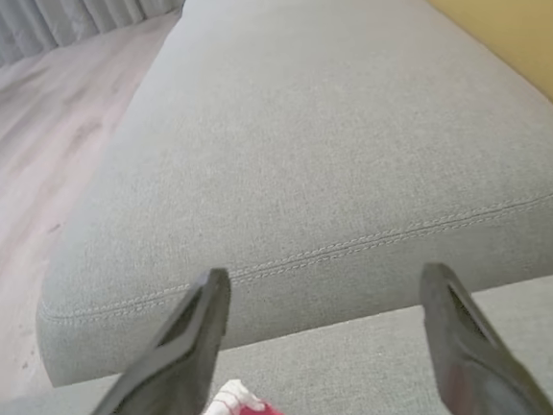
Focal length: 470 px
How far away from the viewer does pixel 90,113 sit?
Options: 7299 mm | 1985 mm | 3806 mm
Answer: 1985 mm
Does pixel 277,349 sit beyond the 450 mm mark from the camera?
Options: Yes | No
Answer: No
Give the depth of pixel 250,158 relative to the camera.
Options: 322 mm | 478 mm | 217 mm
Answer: 478 mm
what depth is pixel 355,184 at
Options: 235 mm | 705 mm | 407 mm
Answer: 407 mm
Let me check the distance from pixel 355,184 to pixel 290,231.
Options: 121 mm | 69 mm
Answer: 69 mm
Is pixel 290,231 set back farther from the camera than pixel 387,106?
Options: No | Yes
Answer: No
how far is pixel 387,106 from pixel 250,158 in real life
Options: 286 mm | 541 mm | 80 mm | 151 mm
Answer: 151 mm
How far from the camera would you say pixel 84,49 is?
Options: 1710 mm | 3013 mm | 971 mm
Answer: 3013 mm
